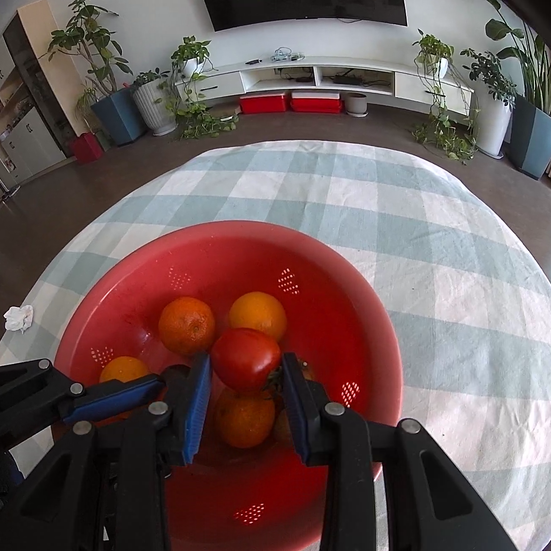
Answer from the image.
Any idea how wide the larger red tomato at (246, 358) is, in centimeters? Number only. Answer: 3.0
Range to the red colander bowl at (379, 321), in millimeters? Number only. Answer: 109
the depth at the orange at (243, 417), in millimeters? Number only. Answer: 121
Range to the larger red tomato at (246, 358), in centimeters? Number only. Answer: 11.3
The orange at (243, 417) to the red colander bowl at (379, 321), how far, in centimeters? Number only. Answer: 8.1
